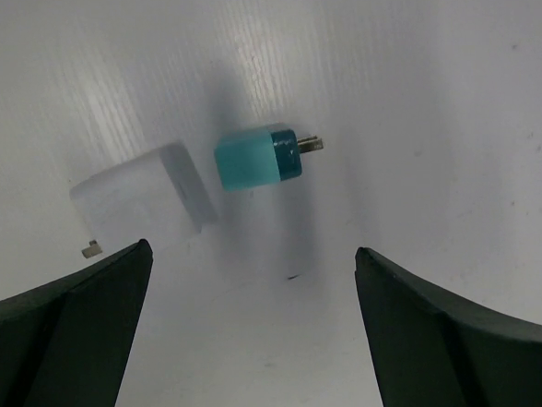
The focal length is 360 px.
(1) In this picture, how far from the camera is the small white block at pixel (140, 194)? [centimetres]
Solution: 19.9 centimetres
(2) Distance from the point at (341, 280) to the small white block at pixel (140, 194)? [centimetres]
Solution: 15.3 centimetres
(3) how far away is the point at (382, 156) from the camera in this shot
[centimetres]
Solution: 23.9 centimetres
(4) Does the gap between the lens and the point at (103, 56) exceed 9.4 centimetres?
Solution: yes
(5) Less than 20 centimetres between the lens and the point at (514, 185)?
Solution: no
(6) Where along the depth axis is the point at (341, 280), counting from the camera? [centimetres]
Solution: 26.4 centimetres
